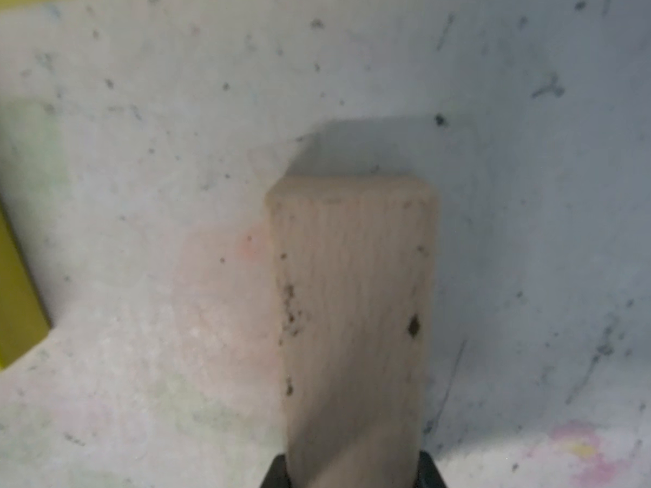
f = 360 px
depth at the surface at (439,73)	6.8 cm
camera depth of the surface at (466,160)	7.2 cm
straight-line distance the surface at (482,167) to the surface at (211,135)	5.4 cm
depth at the surface at (561,176)	7.3 cm
which farther the surface at (14,231) vs the surface at (219,480)	the surface at (219,480)
camera range to the surface at (482,167)	7.3 cm
